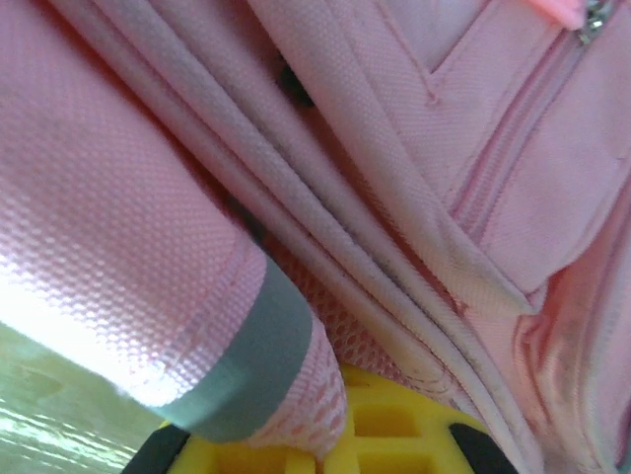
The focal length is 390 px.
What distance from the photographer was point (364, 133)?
78 mm

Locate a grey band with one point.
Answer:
[251, 360]

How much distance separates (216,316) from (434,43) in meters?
0.084

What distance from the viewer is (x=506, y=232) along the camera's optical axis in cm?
10.3

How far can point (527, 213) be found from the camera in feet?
0.349

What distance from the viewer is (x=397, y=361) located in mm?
91

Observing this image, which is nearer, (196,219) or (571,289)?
(196,219)

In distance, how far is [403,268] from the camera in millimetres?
90

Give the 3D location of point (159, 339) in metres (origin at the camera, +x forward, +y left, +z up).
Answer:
(0.049, 0.020, -0.013)

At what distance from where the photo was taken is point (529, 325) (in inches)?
4.61

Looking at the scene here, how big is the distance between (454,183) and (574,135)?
0.049 metres

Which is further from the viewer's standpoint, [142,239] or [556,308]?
[556,308]

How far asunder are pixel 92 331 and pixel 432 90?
86 millimetres

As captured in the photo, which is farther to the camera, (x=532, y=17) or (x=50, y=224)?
(x=532, y=17)

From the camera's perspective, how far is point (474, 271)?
0.311 feet

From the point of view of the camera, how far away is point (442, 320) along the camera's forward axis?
0.314 ft

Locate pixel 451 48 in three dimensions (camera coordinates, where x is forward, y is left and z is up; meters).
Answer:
(0.098, -0.035, 0.048)
